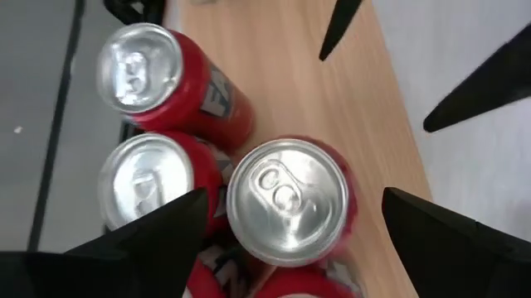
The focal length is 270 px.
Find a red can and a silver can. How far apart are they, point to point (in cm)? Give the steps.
Red can: at (163, 84), depth ≈ 14.2 cm
Silver can: at (288, 189), depth ≈ 11.7 cm
Gap in the image plane ≈ 8.3 cm
Depth gap = 14.2 - 11.7 = 2.5 cm
Total distance = √(gap in the image plane² + depth gap²) = √(8.3² + 2.5²) = 8.7 cm
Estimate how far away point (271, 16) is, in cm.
27.3
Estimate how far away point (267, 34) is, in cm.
27.1
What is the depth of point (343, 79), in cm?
24.6
